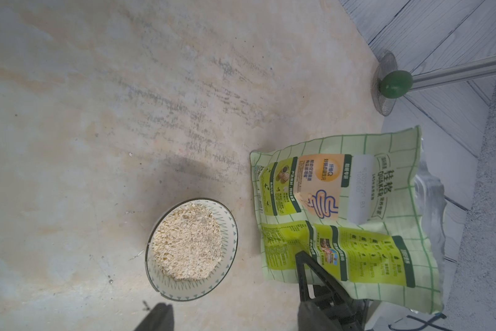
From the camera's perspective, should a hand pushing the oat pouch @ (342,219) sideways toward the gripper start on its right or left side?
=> right
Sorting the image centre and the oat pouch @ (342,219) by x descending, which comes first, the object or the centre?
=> the object
